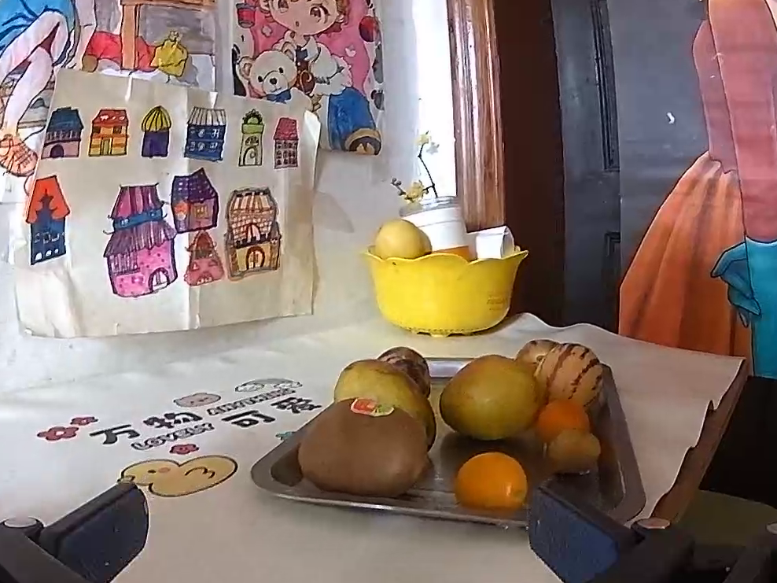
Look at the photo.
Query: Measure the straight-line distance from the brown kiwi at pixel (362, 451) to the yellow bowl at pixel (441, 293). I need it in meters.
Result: 0.412 meters
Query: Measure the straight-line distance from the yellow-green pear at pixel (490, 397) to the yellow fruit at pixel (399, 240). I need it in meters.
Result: 0.339 meters
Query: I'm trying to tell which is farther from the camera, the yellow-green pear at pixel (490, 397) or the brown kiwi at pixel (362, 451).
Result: the yellow-green pear
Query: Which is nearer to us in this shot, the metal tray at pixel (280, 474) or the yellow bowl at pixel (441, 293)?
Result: the metal tray
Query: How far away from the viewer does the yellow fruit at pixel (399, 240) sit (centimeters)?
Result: 65.6 centimeters
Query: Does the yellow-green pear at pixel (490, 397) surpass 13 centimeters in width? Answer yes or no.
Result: no
